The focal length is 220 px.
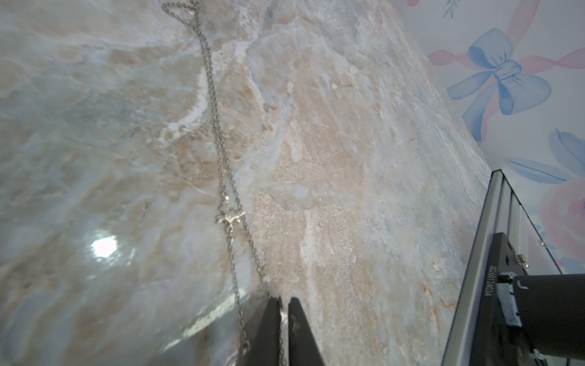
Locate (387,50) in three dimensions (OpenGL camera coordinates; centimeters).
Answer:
(12.7, 16.6, -29.9)

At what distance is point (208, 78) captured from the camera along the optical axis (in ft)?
0.392

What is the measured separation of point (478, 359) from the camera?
173 mm

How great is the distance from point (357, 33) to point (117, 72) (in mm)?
254

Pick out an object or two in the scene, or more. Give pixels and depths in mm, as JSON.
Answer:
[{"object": "small pale charm", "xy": [229, 217], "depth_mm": 101}]

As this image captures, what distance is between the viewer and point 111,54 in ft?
0.310

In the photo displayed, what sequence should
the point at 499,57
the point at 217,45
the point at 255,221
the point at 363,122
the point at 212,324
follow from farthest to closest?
the point at 499,57 → the point at 363,122 → the point at 217,45 → the point at 255,221 → the point at 212,324

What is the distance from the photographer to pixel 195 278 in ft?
0.283

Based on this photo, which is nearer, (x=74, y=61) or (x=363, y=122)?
(x=74, y=61)

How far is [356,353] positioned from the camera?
0.119 meters

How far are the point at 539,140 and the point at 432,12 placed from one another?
28.1 cm

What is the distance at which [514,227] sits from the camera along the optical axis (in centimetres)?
35.5

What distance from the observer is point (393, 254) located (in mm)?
164

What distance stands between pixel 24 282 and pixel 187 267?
44 mm

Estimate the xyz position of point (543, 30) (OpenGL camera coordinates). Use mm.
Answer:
(381, 217, -348)

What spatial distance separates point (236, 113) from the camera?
12.3cm

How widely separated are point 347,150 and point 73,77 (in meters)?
0.157

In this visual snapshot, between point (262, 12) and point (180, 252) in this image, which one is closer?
point (180, 252)
